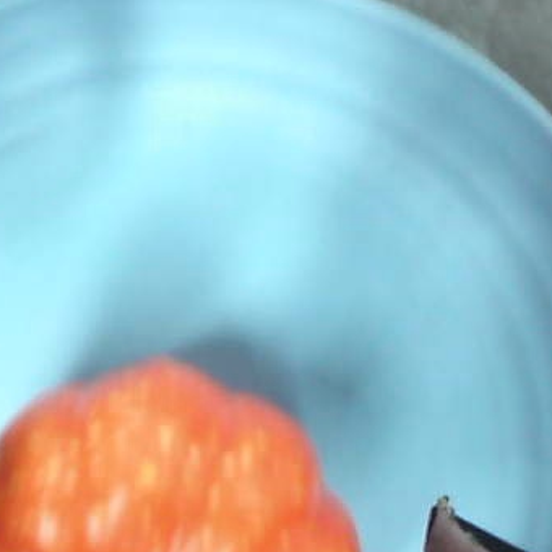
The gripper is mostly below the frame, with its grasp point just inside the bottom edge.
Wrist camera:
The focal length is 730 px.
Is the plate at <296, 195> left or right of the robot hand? right
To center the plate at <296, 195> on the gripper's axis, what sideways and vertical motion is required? right 1.1 in and up 2.1 in
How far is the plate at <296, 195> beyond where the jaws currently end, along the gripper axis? 2.2 in
